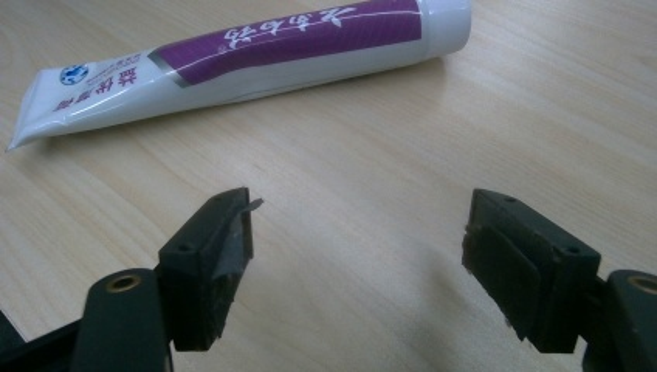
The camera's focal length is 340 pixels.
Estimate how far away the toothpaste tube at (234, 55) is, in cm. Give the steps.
Physical size ≈ 2.9 cm
Opposite edges: (229, 30), (244, 100)
Size in pixels = sqrt((244 - 229)^2 + (100 - 30)^2) = 72 px
Distance = focal length * physical size / size in pixels = 340 * 2.9 / 72 = 13.7 cm
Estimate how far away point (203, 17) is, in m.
0.19
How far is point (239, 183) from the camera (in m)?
0.14
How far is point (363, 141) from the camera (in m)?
0.15
